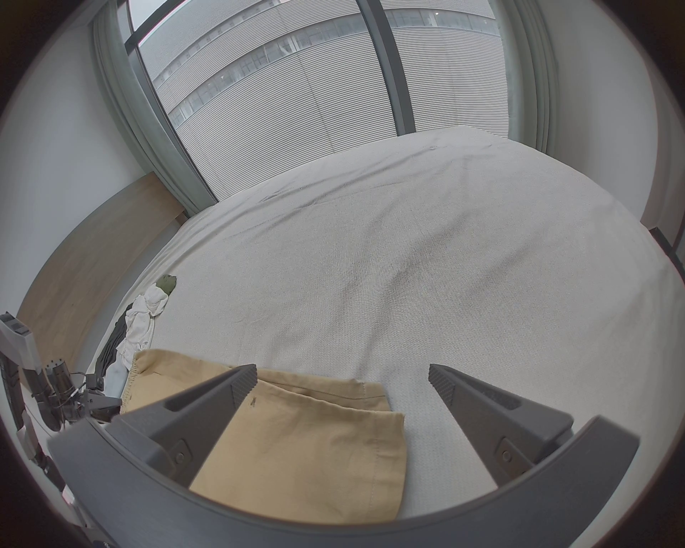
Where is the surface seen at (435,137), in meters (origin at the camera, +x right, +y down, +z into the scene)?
(0.406, -0.597, 0.637)

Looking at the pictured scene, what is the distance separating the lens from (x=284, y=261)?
31.8cm

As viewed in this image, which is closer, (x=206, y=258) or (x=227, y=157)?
(x=206, y=258)

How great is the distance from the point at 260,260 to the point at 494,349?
0.378 m

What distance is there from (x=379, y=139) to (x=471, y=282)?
1132mm

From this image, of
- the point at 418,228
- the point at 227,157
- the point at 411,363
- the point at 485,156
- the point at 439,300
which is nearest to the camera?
the point at 411,363

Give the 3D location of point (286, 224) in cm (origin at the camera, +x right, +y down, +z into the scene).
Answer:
(-13.0, -11.8, 41.4)

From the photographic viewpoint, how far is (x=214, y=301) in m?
0.312

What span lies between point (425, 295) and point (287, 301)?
17.5cm

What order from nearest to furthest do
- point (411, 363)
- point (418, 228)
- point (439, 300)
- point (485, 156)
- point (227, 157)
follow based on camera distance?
1. point (411, 363)
2. point (439, 300)
3. point (418, 228)
4. point (485, 156)
5. point (227, 157)

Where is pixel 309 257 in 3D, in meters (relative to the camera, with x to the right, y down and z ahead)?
(-0.054, -0.029, 0.300)

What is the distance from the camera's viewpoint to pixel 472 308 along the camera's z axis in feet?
0.521

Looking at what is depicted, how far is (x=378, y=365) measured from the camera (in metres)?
0.155

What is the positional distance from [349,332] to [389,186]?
1.152ft

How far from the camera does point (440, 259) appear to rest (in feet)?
0.695

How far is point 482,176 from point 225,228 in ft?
2.484

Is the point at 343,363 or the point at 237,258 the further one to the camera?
the point at 237,258

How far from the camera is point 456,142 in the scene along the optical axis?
53.2cm

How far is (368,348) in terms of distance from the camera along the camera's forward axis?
169 mm

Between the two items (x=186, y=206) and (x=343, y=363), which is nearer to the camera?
(x=343, y=363)

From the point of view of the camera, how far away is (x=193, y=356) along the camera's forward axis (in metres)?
0.234

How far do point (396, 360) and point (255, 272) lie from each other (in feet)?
0.931

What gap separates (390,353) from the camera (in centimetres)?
15.9
